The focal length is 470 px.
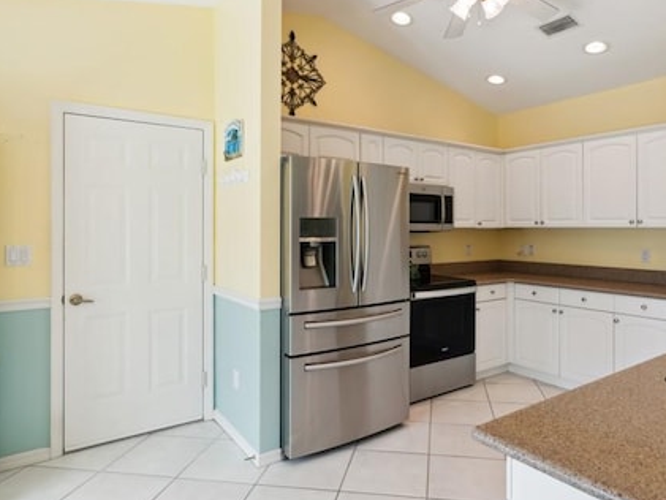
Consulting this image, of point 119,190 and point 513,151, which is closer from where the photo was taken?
point 119,190

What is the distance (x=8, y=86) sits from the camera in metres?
2.81

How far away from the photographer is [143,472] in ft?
9.22

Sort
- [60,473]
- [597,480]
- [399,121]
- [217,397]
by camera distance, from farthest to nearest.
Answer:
[399,121] → [217,397] → [60,473] → [597,480]

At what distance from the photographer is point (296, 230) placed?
2774 millimetres

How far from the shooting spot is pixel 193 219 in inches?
132

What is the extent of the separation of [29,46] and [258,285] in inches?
75.8

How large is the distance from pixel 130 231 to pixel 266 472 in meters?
1.72

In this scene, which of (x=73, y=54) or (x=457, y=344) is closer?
(x=73, y=54)

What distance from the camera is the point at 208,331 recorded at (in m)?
3.44

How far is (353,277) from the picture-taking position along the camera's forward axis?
116 inches

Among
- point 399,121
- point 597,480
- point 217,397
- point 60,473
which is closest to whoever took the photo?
point 597,480

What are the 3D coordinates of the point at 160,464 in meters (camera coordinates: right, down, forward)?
(-0.99, 1.24, 2.89)

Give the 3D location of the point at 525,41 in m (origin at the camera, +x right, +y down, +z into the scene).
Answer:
(1.53, -1.65, 3.49)

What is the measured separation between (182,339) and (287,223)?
1.24m

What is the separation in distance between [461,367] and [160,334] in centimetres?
233

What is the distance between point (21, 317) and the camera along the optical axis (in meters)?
2.90

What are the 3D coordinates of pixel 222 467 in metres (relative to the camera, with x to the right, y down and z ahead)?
(-0.62, 1.24, 2.82)

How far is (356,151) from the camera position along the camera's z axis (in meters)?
3.64

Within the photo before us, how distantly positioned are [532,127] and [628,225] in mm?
1517

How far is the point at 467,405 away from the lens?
11.7 feet

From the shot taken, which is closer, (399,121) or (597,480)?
(597,480)

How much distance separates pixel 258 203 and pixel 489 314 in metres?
2.39
